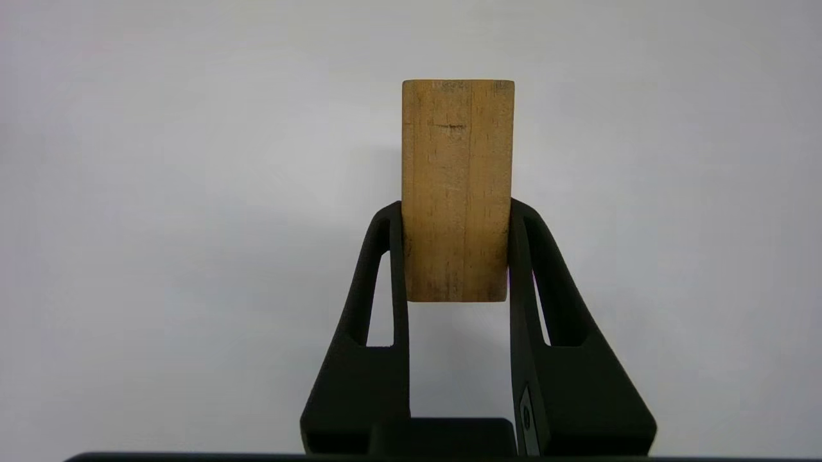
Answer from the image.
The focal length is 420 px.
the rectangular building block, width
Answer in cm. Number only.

3.2

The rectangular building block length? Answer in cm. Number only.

6.5

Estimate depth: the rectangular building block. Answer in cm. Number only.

12.1

